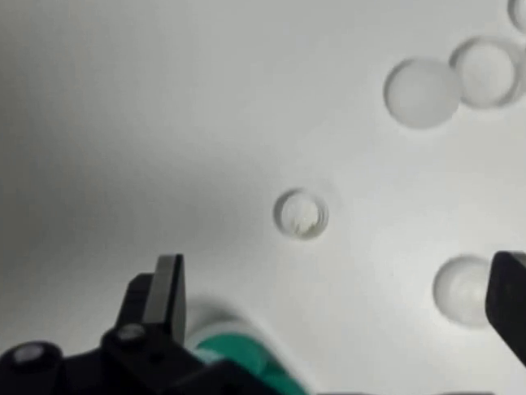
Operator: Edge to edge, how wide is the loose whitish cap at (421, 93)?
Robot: 4.5 cm
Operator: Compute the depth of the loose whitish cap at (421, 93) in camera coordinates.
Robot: 32.3 cm
